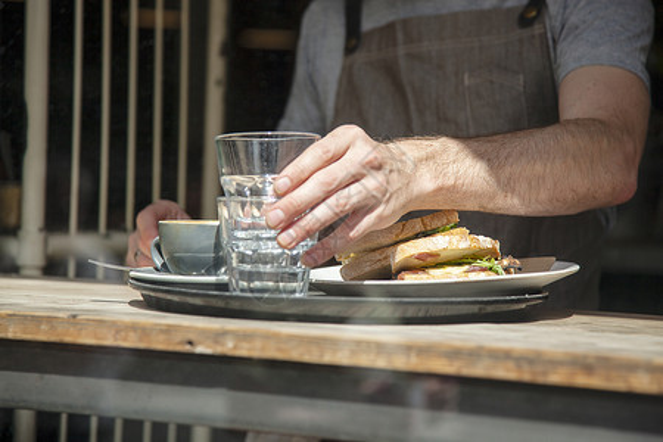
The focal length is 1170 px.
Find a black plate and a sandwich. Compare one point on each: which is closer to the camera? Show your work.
Black plate: at (332, 305), depth ≈ 89.8 cm
Sandwich: at (425, 252), depth ≈ 100.1 cm
Comparison: 89.8 < 100.1
Closer: black plate
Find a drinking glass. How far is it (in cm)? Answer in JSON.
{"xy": [257, 159], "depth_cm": 97.3}
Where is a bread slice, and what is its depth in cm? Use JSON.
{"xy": [398, 233], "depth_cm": 104.8}
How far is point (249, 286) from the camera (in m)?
0.947
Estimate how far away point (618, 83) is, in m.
1.385
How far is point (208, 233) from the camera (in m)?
1.027
